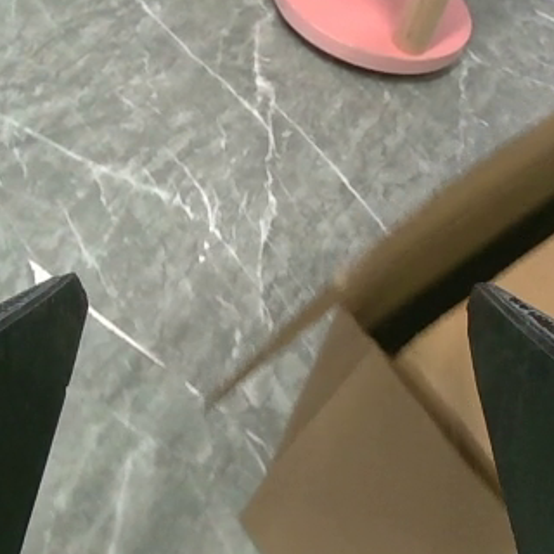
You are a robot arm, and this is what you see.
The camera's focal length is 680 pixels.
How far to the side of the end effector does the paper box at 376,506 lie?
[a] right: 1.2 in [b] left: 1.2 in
a
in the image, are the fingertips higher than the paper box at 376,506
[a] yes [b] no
a
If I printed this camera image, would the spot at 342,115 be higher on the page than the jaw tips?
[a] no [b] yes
b
